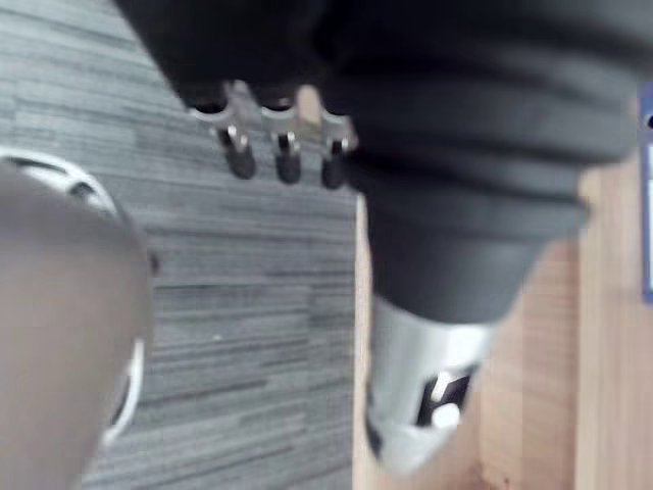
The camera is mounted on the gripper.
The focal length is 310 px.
pixel 362,453 z-depth: 0.680 m.
camera-to-pixel 637,226 distance: 0.380 m.
pixel 375,148 distance from lens: 0.056 m.
depth to pixel 50,378: 0.082 m.
